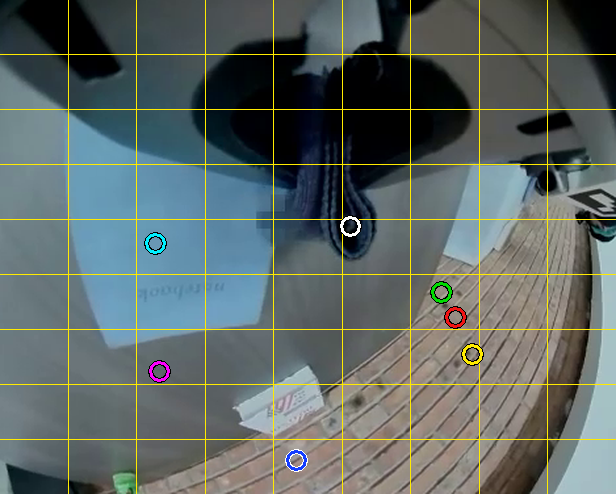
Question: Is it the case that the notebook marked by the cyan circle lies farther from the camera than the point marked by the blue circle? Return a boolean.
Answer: false

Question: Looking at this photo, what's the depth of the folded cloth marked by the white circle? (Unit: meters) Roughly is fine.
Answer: Close to 0.10 meters.

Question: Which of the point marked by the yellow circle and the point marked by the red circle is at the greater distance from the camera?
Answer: The point marked by the red circle is the farther one.

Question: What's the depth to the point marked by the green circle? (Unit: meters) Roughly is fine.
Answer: The camera is 0.70 meters from the point marked by the green circle.

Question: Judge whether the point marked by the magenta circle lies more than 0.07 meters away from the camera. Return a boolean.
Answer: true

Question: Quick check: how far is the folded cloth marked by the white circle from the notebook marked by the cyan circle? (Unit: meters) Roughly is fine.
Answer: My estimate is 0.13 meters.

